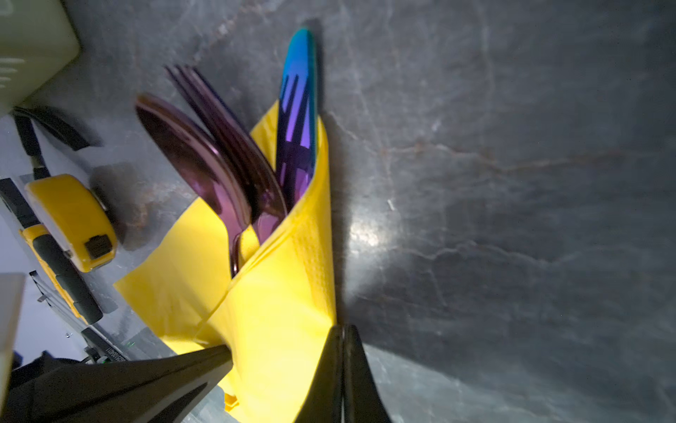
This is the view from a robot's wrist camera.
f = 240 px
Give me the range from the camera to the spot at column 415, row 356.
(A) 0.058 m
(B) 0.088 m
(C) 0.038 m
(B) 0.088 m

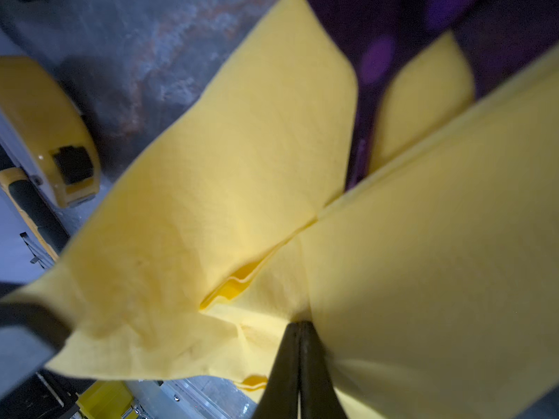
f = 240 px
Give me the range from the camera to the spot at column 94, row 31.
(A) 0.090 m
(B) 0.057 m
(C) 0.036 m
(A) 0.090 m

